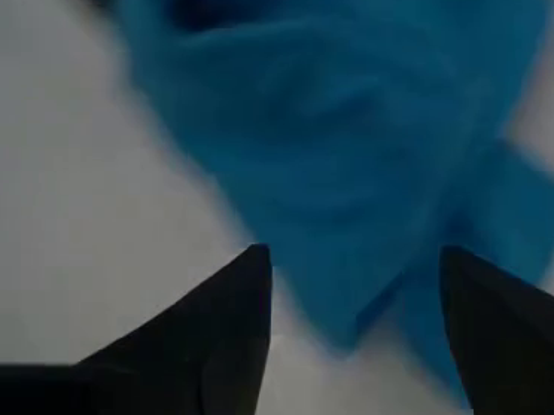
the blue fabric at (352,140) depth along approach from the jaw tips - 8.0 centimetres
